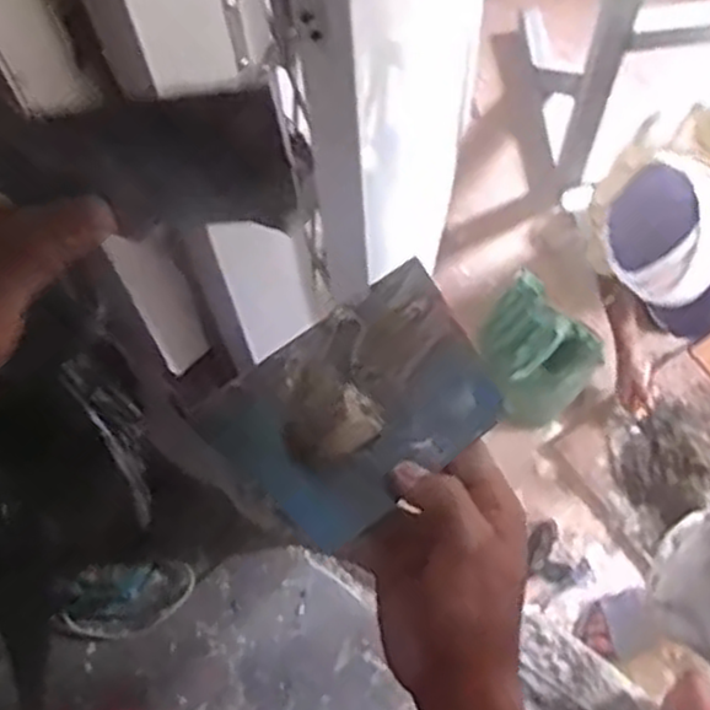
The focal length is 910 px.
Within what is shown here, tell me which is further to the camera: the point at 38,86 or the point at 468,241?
the point at 468,241

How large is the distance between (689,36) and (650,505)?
87.7 cm

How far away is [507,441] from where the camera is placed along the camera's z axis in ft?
5.993

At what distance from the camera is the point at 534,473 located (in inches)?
72.02

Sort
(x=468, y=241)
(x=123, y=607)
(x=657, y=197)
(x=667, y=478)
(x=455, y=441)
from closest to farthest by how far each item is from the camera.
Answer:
(x=455, y=441), (x=657, y=197), (x=123, y=607), (x=667, y=478), (x=468, y=241)

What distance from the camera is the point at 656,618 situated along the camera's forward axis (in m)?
1.244

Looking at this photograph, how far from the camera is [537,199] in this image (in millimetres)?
2046

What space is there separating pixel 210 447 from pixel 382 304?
0.864 metres

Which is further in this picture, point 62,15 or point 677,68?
point 677,68

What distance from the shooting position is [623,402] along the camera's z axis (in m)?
1.837

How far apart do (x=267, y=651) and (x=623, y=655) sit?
0.644m

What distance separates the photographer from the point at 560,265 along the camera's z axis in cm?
203.6

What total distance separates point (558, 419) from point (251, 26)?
1430mm

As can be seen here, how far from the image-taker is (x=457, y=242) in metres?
2.042

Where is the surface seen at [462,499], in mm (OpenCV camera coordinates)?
(52, 69, 432)

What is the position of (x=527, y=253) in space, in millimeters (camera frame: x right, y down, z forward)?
(388, -226, 2034)

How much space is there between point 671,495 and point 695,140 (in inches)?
26.74

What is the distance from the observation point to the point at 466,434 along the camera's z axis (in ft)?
1.528

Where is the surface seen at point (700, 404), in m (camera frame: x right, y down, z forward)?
(0.706, 0.102, 1.826)

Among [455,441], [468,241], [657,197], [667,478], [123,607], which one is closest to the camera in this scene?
[455,441]

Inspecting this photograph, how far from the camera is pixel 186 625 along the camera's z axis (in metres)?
1.461

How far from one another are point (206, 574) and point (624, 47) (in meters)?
1.175

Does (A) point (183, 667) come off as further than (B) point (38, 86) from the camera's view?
Yes
